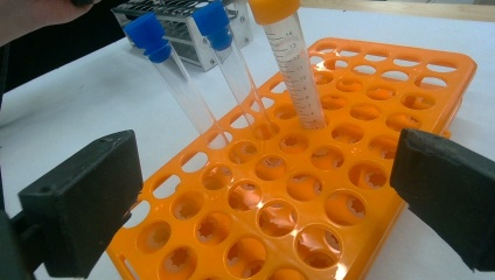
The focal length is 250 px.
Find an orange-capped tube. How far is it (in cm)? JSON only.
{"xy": [273, 14], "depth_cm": 10.7}
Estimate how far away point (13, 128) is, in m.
0.36
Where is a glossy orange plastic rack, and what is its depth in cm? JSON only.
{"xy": [280, 210], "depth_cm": 12.8}
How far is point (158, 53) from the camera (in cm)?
12.5
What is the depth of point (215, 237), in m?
0.13
